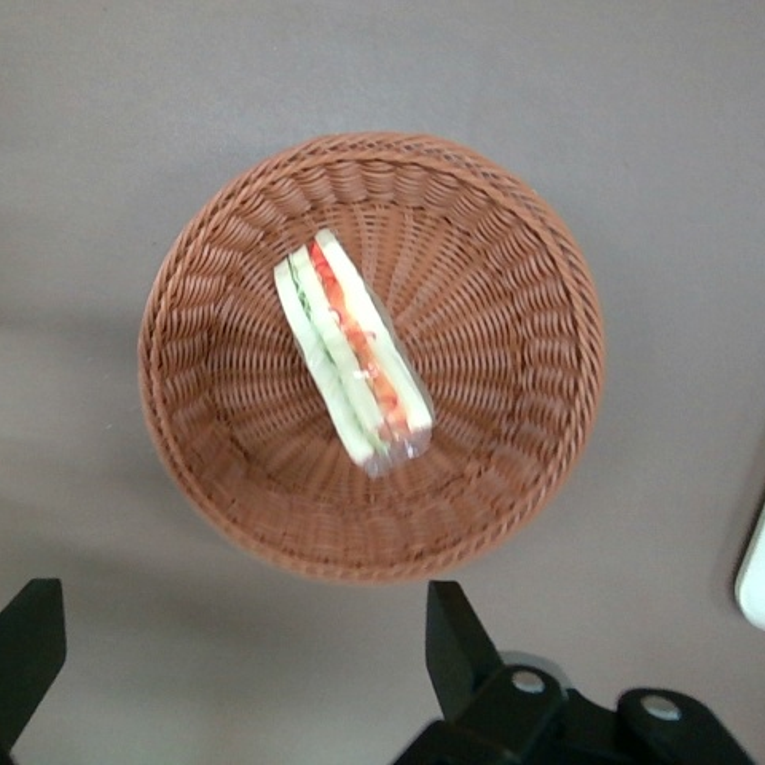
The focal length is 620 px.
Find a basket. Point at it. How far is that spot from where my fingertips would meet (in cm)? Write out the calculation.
Where the fingertips would meet: at (250, 588), depth ≈ 16.3 cm
Basket: at (477, 271), depth ≈ 41.3 cm
Forward = object depth − fingertip depth = 41.3 − 16.3 = 25.0 cm
Right of the fingertips ≈ 13.4 cm
Down from the fingertips ≈ -13.2 cm
Total distance = √(forward² + right² + down²) = √(25.0² + 13.4² + (-13.2)²) = 31.3 cm
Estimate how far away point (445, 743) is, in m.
0.083
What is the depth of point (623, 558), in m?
0.480
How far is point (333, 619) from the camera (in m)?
0.502
